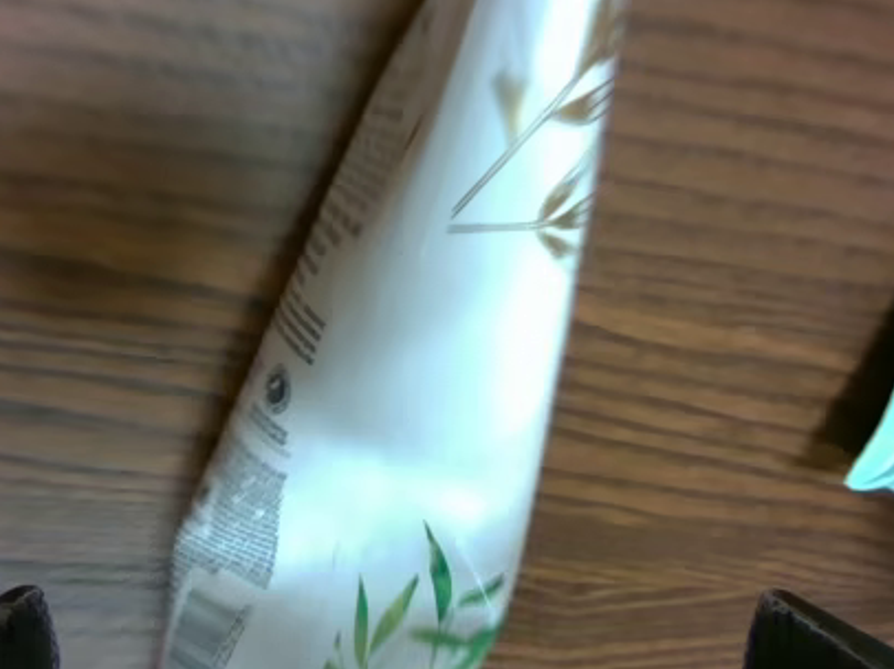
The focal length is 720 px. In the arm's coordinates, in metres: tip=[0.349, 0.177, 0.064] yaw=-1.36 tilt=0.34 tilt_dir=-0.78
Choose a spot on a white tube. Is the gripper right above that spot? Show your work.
White tube: pixel (351, 538)
Where the gripper would land: (347, 531)
Offset right in the image ≈ 0.002 m
Offset up in the image ≈ -0.002 m
Image right, in the arm's axes = (cos(yaw), sin(yaw)) = (cos(-1.36), sin(-1.36)) = (0.209, -0.978)
Image up, in the arm's axes = (-sin(yaw), cos(yaw)) = (0.978, 0.209)
Move = offset right · image right + offset up · image up = 0.002 · (0.209, -0.978) + (-0.002) · (0.978, 0.209) = (-0.002, -0.002) m
Goal = tip + move = (0.349, 0.177) + (-0.002, -0.002) = (0.347, 0.175) m
Length of the move = √((-0.002)² + (-0.002)²) = 0.003 m
Lined up (within 0.02 m)? 0.003 < 0.02, so yes
